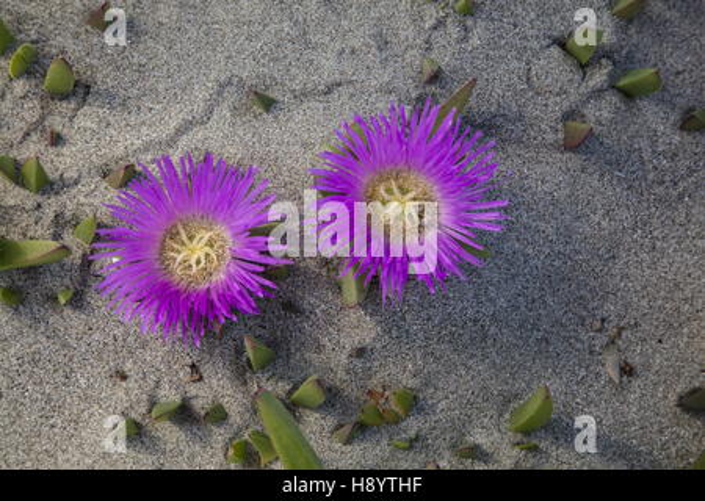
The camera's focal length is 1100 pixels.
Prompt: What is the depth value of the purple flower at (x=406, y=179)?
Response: 18.7 inches

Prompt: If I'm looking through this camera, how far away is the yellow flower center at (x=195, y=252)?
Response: 18.6 inches

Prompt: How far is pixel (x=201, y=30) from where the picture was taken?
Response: 20.3 inches

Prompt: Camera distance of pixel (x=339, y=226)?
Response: 17.8 inches

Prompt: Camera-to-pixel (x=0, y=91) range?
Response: 20.1 inches

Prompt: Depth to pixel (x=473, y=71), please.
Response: 20.2 inches

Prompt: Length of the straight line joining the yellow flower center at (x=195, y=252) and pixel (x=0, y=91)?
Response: 5.1 inches

